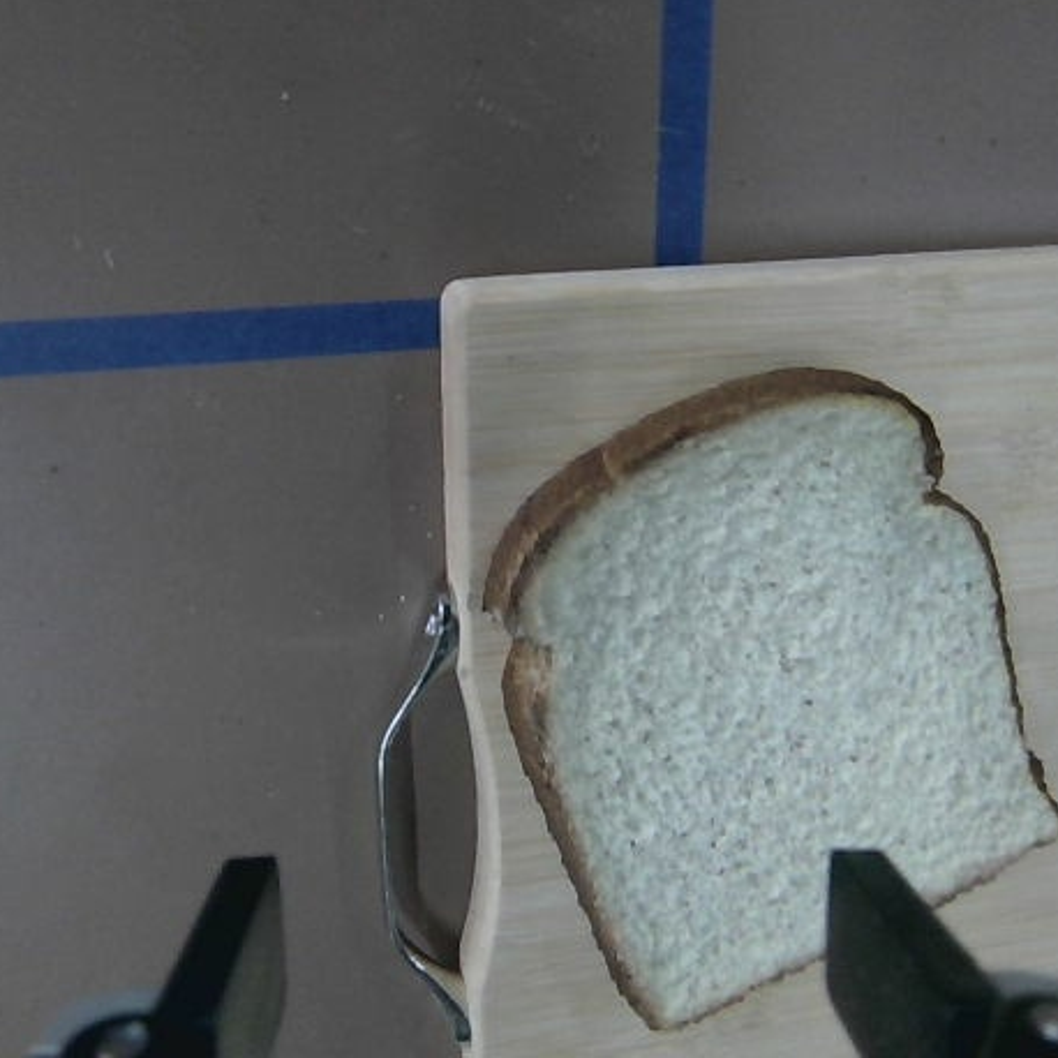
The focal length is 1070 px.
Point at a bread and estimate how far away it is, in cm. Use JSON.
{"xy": [758, 671], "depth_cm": 21.9}
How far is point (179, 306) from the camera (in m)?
0.198
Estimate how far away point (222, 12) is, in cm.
18.4
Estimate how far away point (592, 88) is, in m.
0.200
